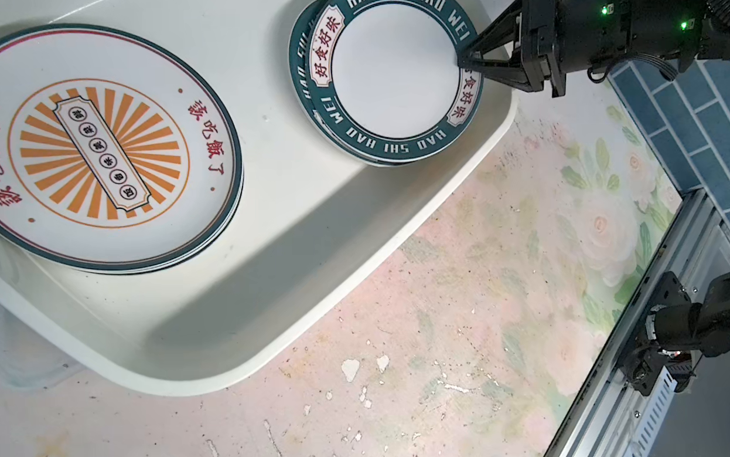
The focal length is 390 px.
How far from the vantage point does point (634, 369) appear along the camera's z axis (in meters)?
0.489

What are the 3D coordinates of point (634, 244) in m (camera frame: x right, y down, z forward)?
(0.426, 0.022, 0.580)

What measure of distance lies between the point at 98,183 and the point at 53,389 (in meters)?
0.147

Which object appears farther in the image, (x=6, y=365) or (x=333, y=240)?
(x=333, y=240)

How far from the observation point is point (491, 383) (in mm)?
426

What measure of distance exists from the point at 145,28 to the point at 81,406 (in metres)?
0.303

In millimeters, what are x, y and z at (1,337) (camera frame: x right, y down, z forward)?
(-260, 75, 310)

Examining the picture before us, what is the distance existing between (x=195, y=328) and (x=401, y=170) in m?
0.257

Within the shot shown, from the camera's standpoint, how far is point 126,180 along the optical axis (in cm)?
34.2

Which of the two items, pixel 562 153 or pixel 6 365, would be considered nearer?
pixel 6 365

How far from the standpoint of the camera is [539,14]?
0.340 meters

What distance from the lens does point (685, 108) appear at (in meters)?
0.655

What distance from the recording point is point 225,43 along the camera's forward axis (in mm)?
431

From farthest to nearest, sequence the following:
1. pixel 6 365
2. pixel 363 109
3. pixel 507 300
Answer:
pixel 507 300 → pixel 363 109 → pixel 6 365

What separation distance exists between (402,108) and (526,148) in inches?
8.41

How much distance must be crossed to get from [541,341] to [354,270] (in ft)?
0.965

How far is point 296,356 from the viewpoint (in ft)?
1.210

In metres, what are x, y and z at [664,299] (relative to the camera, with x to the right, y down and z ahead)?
(0.466, 0.100, 0.553)

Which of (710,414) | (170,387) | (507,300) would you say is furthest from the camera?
(710,414)

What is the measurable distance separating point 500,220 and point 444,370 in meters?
0.197

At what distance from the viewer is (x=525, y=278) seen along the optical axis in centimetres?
48.5

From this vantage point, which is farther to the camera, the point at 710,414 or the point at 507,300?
the point at 710,414

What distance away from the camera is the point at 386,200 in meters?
0.441
